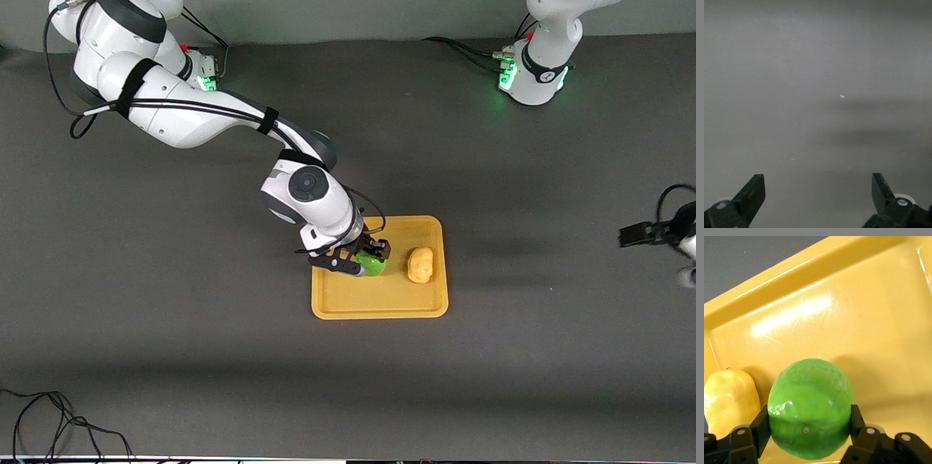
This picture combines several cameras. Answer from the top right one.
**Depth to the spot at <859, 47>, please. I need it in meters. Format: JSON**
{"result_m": 0.425}

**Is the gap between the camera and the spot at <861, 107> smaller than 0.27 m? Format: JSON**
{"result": false}

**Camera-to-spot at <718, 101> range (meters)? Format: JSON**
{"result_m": 0.481}

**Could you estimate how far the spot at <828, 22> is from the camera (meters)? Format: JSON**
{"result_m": 0.417}

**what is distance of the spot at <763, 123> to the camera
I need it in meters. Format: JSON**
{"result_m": 0.487}

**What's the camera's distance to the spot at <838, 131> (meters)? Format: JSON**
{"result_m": 0.480}

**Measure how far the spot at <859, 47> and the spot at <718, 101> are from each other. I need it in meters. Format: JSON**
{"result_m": 0.374}

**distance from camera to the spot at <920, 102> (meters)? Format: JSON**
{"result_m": 0.445}

